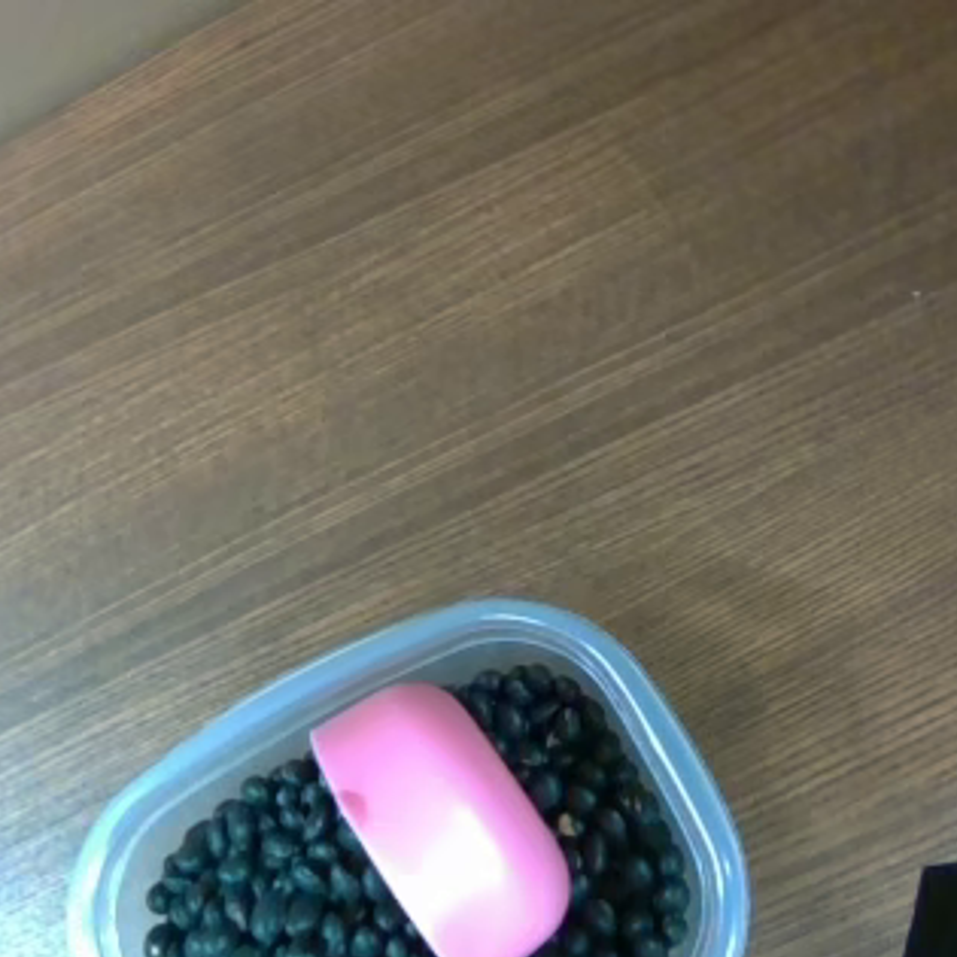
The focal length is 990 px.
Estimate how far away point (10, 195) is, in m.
0.40
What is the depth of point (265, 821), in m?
0.26
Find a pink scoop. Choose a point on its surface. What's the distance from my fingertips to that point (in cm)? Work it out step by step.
Where the fingertips would meet: pixel (459, 906), depth ≈ 9.5 cm
Pink scoop: pixel (432, 803), depth ≈ 21.7 cm
Forward = object depth - fingertip depth = 21.7 - 9.5 = 12.2 cm
Right of the fingertips ≈ -0.6 cm
Down from the fingertips ≈ 2.2 cm
Total distance = √(forward² + right² + down²) = √(12.2² + (-0.6)² + 2.2²) = 12.4 cm
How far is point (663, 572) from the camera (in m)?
0.31
